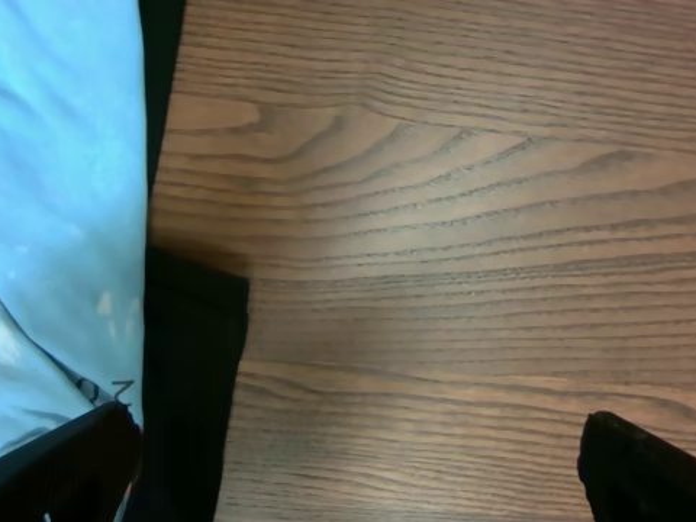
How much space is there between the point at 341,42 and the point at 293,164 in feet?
0.204

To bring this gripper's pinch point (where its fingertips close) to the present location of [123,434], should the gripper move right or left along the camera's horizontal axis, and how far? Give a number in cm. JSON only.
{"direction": "left", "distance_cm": 4.5}

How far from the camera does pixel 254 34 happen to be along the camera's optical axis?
0.726ft

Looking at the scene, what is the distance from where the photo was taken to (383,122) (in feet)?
0.742

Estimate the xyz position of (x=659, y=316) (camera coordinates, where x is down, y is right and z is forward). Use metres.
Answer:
(0.029, 0.161, 0.237)

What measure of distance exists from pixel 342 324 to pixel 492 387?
0.083 m

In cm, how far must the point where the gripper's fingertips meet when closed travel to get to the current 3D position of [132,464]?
4.6

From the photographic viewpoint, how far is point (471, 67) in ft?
0.743

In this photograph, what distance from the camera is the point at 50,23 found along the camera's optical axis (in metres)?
0.208

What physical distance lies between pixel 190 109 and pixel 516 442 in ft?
0.754

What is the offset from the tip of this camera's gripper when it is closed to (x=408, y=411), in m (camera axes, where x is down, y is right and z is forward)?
(0.041, 0.029, 0.139)

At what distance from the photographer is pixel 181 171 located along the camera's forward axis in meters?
0.223

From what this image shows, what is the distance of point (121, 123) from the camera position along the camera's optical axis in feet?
0.697

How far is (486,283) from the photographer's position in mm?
233

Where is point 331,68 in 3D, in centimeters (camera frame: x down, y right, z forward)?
(-9.1, -0.8, 22.4)

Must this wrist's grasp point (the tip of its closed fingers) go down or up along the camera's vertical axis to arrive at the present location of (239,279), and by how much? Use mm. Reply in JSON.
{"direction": "up", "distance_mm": 25}

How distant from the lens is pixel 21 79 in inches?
8.20

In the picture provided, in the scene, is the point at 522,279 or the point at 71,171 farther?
the point at 522,279

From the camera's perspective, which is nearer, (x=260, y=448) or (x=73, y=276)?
(x=73, y=276)

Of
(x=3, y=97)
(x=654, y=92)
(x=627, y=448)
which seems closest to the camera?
(x=627, y=448)

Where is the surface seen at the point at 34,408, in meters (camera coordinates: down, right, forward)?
(0.064, -0.137, 0.207)

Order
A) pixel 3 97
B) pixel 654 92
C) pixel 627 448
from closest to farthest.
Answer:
pixel 627 448, pixel 3 97, pixel 654 92

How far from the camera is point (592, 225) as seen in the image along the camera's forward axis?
0.765 ft

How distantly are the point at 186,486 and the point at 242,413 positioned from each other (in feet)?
0.138

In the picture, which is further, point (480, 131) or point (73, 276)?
point (480, 131)

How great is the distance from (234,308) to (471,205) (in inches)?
4.92

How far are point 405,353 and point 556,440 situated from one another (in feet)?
0.302
